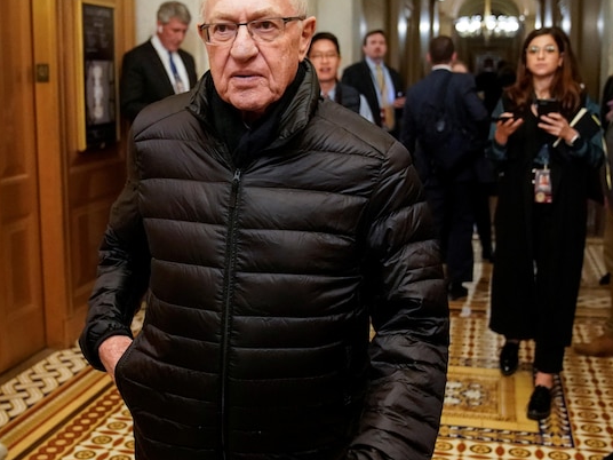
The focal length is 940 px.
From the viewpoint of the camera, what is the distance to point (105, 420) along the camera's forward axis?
4.93 metres

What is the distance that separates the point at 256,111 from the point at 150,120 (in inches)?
12.0

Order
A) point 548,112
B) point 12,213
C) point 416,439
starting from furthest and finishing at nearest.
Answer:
point 12,213
point 548,112
point 416,439

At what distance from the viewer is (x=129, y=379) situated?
6.79 ft

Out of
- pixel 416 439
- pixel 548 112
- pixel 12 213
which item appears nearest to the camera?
pixel 416 439

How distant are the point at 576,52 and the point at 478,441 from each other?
1243 centimetres

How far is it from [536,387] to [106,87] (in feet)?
11.4

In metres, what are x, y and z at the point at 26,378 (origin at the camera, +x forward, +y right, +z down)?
(5.58, -1.65, 0.88)

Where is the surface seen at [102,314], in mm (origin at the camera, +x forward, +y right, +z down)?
(2223, -481, 198)

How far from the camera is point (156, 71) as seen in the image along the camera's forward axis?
641 centimetres

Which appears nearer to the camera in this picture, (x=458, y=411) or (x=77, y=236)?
(x=458, y=411)

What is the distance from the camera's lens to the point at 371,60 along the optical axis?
805 cm

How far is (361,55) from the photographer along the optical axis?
11.2 m

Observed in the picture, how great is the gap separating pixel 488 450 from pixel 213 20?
3.19 meters

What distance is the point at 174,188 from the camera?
2.06m

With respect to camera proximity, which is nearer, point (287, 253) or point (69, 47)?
point (287, 253)

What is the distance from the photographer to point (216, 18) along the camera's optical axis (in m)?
1.95

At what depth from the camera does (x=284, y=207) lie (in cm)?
194

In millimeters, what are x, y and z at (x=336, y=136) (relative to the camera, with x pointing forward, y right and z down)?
(1996, 64, -197)

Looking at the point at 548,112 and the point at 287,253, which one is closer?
the point at 287,253

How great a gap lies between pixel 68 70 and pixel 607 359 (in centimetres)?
392

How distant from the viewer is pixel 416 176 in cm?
207

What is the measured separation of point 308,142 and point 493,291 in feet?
11.2
